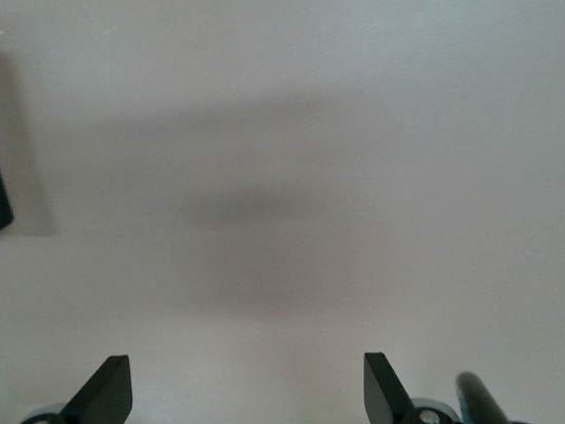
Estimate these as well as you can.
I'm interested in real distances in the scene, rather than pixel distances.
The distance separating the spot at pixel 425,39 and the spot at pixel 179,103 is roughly 29 centimetres.
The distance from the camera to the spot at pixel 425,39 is 42 centimetres.
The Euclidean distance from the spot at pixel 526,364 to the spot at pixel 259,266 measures 39 centimetres.
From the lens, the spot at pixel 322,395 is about 61 centimetres away.
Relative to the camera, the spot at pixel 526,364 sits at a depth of 54 centimetres.
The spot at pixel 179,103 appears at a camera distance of 48 centimetres.
